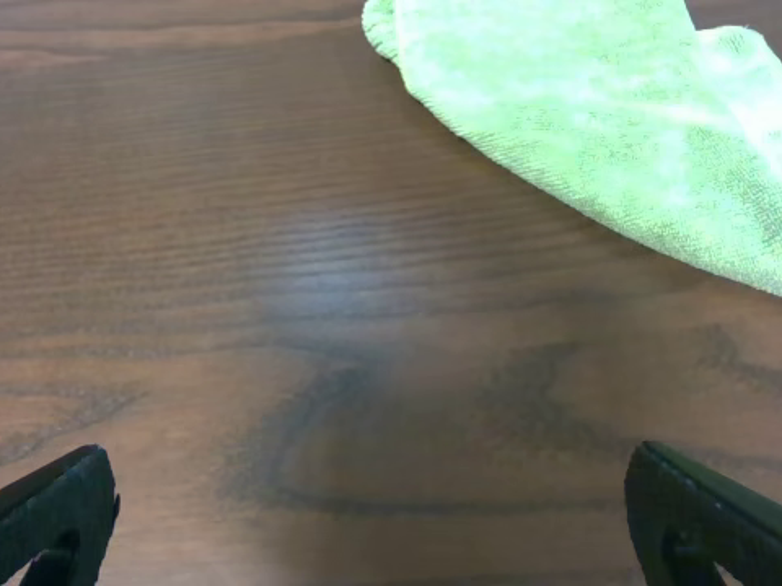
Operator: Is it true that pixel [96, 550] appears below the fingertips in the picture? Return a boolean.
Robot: True.
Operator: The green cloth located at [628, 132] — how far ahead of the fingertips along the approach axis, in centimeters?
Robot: Close to 15 centimeters.
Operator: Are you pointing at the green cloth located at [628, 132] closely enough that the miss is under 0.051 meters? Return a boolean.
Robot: False
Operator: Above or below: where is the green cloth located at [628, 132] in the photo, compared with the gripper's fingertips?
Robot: In the photo, the green cloth located at [628, 132] is above the gripper's fingertips.
